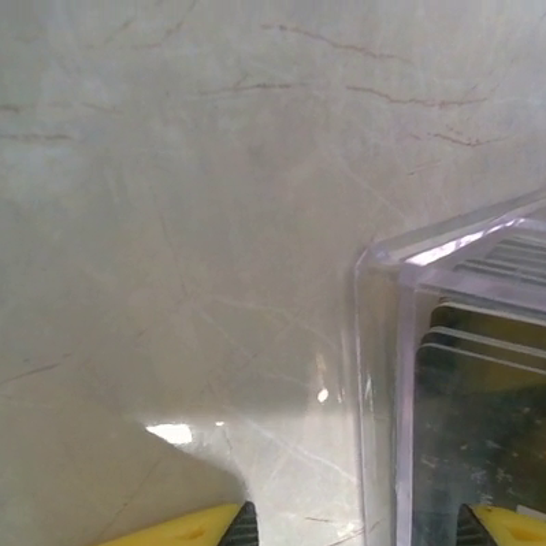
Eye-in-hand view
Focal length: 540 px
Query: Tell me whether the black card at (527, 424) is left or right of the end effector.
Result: right
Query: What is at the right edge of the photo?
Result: It is a clear plastic box with dark cards inside.
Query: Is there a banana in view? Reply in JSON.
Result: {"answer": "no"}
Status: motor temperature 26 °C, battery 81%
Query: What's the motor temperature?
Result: 26 °C
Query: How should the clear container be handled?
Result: Grip it gently by its sides and keep it level so its contents don't spill or get scratched.
